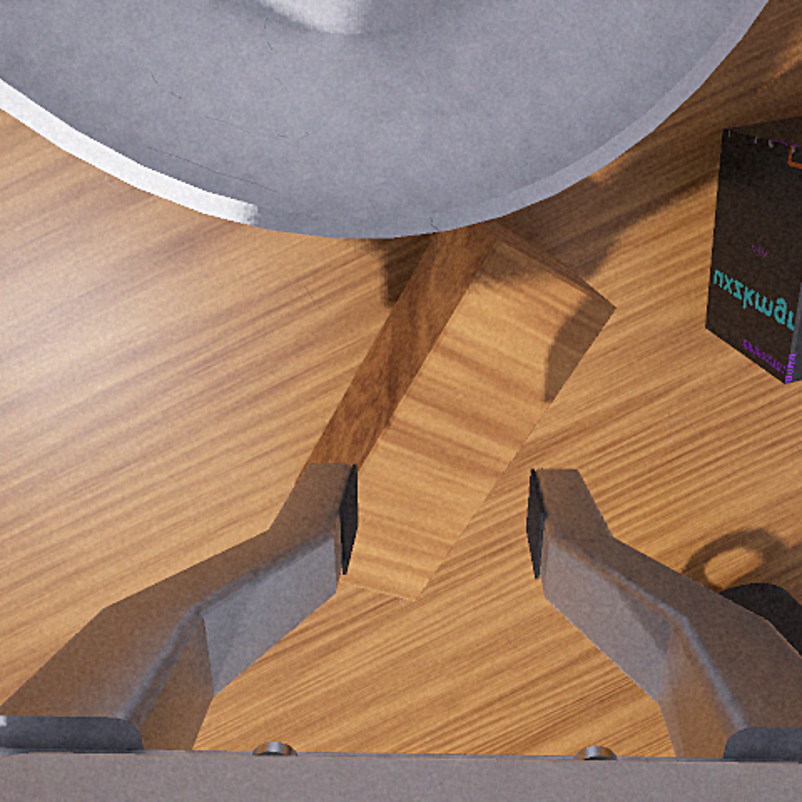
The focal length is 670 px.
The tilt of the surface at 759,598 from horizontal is 87 deg.
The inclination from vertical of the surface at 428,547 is 90 deg.
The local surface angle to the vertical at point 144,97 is 24 deg.
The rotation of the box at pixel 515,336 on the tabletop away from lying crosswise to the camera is 61 deg.
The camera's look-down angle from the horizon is 60 deg.
